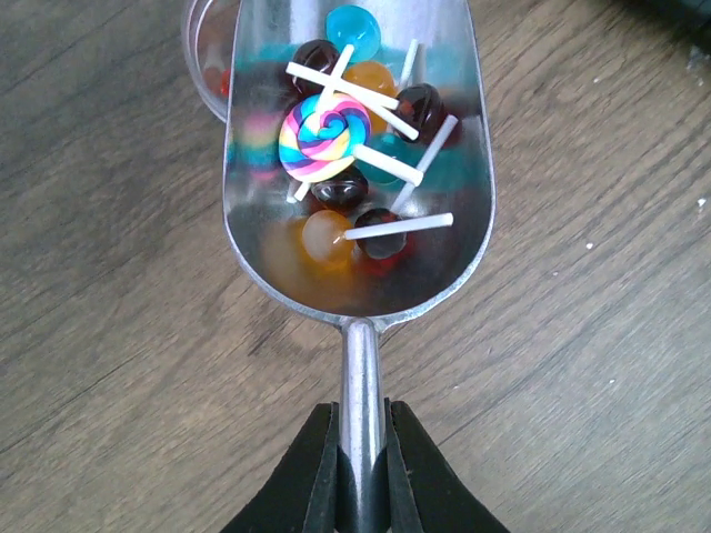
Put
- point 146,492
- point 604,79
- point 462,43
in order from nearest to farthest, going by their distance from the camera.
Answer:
point 462,43, point 146,492, point 604,79

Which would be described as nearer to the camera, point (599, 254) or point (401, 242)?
point (401, 242)

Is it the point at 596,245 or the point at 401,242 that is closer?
the point at 401,242

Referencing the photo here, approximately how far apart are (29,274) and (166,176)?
0.282 ft

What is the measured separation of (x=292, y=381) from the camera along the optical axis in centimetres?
22.3

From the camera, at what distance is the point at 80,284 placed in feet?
0.73

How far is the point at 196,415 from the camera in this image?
0.724 ft

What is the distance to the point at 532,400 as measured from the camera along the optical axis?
22.7 cm

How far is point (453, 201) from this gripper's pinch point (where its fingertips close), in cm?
6.0

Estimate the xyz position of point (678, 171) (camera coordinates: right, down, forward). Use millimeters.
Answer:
(176, -55, 238)

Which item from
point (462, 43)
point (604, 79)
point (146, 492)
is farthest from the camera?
point (604, 79)

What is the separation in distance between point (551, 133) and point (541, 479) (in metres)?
0.18

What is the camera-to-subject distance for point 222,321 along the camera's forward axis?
8.81 inches

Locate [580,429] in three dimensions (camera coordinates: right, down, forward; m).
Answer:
(0.116, 0.084, 0.227)

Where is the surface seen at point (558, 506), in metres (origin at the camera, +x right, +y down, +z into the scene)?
(0.103, 0.123, 0.224)

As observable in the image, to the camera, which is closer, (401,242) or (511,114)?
(401,242)

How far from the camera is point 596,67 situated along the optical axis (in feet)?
0.79

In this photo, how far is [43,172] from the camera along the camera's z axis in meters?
0.23

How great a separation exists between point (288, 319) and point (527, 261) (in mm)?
130

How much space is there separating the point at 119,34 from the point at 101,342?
164 mm

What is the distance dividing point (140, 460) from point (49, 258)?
0.374ft

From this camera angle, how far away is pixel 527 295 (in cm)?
23.0

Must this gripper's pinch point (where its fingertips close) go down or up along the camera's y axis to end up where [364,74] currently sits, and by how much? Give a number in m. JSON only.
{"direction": "up", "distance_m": 0.093}

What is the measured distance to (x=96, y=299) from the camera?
222 millimetres

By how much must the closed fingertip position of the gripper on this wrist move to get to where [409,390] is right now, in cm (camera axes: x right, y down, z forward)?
(2.5, 2.7, 13.0)

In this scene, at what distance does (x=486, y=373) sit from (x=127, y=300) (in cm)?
19.0

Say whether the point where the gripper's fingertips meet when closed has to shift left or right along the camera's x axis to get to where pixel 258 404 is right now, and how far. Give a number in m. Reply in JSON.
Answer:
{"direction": "left", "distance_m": 0.053}
